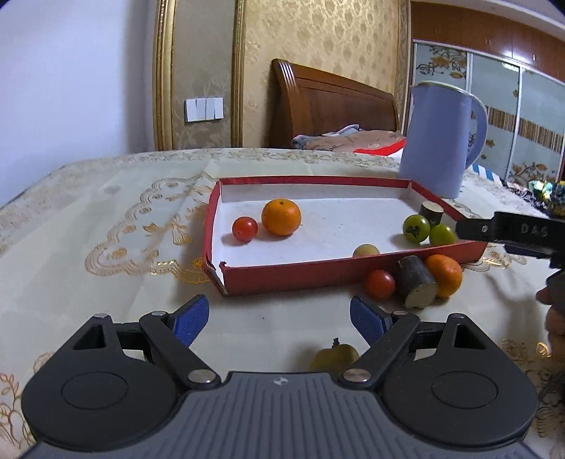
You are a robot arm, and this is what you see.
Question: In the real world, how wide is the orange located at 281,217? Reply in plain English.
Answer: 4.2 centimeters or so.

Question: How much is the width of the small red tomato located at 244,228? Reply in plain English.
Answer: About 2.7 centimeters, judging by the image.

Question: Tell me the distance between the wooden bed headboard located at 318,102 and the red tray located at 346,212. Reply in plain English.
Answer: Approximately 124.4 centimeters.

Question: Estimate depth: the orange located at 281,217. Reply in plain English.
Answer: The orange located at 281,217 sits about 27.5 centimeters away.

